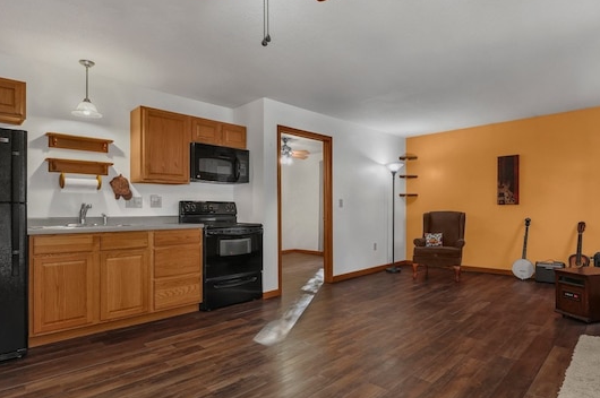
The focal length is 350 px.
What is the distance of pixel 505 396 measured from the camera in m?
1.97

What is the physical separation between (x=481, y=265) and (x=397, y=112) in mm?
2978

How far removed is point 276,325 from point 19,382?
1.88 meters

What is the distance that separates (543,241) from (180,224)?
5.15 metres

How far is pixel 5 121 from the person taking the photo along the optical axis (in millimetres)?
3145

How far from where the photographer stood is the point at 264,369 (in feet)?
7.84

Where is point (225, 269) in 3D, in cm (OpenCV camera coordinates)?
(-83, 80, 398)

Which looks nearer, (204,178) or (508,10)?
(508,10)

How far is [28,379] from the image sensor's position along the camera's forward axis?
2349mm

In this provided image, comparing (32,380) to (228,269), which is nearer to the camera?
(32,380)

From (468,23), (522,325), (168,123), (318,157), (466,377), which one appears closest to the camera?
(466,377)

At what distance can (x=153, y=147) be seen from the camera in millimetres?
3844

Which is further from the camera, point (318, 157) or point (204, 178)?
point (318, 157)

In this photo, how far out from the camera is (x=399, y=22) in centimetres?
264

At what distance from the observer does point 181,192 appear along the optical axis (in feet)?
14.3

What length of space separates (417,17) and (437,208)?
435 centimetres

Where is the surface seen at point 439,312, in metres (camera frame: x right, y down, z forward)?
(1.48, 1.20, 3.60)

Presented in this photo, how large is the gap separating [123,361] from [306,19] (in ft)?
9.34

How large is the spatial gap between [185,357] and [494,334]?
2575mm

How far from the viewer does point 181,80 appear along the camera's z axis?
3879mm

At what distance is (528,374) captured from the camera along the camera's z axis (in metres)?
2.22

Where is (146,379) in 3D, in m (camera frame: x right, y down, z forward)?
(-1.00, 1.18, 2.29)

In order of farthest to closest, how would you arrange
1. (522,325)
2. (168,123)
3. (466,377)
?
(168,123), (522,325), (466,377)
